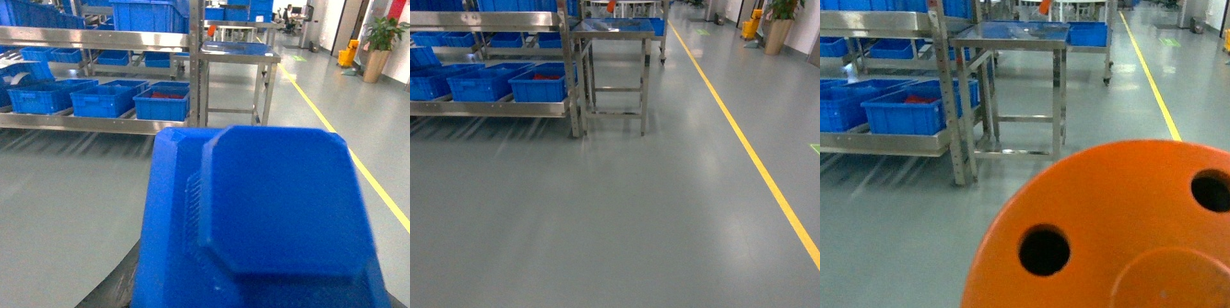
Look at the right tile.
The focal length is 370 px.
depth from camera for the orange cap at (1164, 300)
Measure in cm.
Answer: It's 6.3 centimeters away.
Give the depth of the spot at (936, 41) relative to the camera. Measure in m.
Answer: Somewhere near 1.767 meters.
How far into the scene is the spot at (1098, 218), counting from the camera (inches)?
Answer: Its depth is about 3.0 inches.
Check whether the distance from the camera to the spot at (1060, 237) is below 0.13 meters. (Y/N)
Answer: Y
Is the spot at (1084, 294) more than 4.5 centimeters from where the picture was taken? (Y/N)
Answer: Y
